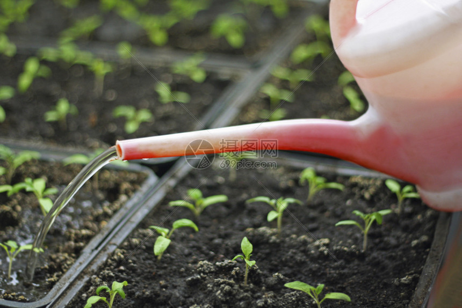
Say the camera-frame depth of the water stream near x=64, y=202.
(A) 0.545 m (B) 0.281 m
(A)
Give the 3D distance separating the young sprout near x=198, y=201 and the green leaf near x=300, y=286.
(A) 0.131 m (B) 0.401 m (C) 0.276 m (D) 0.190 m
(A)
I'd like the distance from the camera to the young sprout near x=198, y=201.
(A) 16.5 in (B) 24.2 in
(B)
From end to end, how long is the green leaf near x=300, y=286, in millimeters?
21 mm.
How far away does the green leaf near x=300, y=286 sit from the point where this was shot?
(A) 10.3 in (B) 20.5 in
(B)
